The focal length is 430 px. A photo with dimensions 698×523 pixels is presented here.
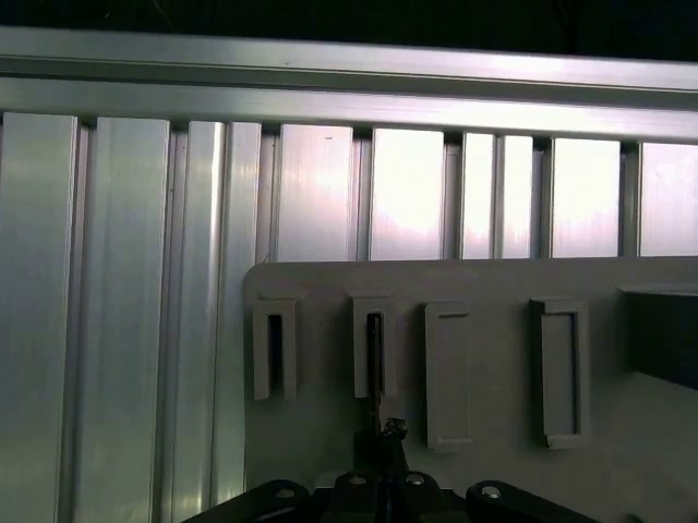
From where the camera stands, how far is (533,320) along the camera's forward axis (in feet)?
0.584

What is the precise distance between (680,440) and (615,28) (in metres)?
1.099

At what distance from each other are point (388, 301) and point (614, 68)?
0.145 m

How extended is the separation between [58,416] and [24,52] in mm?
154

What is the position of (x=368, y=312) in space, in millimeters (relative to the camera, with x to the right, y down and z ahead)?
(7, 18, 167)

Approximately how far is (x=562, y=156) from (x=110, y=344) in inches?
8.31

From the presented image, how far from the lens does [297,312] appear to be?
162mm

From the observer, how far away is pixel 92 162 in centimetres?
18.2

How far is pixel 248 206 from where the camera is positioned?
184 millimetres

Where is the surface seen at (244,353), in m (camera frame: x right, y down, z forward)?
(-0.043, 0.036, 0.176)

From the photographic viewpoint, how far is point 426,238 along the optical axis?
0.186 m

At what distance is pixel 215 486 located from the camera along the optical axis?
0.597 ft

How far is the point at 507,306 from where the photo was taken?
0.180m

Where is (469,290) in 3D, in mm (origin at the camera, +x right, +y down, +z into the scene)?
(50, 10, 180)

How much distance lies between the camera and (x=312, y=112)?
0.185 m

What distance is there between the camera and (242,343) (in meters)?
0.182

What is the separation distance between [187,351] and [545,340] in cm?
14.8

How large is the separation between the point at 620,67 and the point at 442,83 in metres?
0.080
